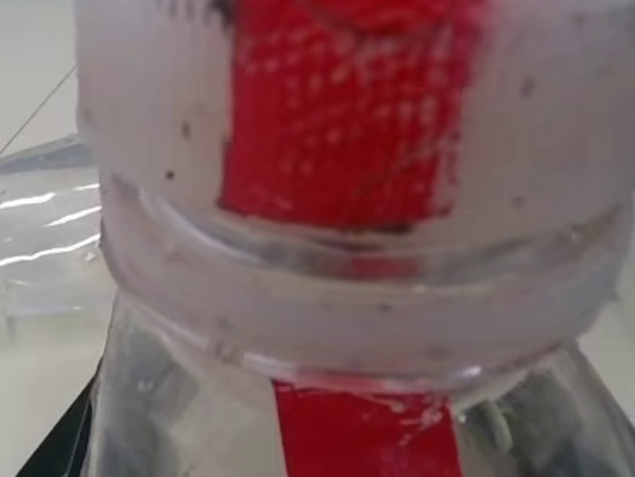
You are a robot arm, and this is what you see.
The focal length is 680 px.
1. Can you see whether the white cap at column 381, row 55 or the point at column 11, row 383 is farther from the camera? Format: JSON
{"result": "point at column 11, row 383"}
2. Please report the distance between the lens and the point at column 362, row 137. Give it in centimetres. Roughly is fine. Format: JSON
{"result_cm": 8}
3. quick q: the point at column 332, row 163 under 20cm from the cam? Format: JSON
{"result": true}
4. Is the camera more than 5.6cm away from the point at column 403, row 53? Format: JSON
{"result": true}
